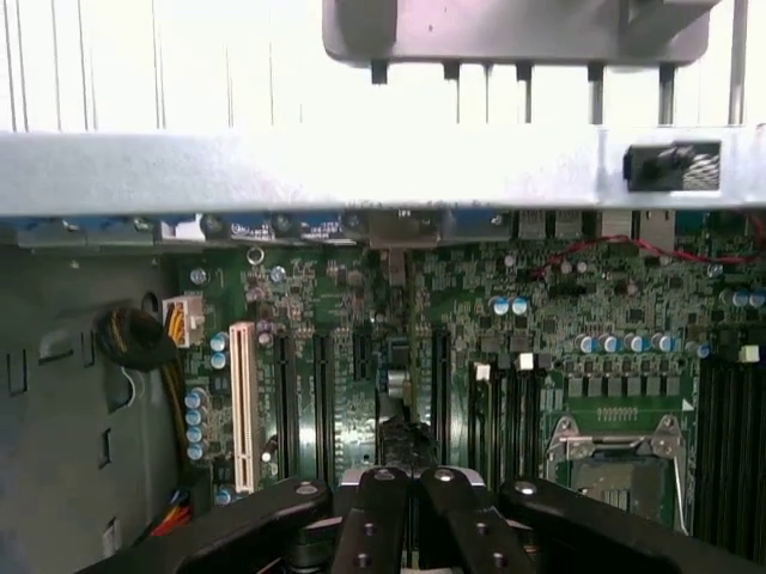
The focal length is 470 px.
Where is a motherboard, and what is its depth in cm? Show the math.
Position in the image: (554, 353)
Edge pixels: (184, 371), (748, 371)
Size in pixels = 748 - 184 = 564 px
Physical size ≈ 29.6 cm
Depth = focal length · physical size / size in pixels = 470 · 29.6 / 564 = 24.7 cm
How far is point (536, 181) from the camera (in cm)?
9.3
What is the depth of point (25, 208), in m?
0.093
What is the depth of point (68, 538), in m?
0.168
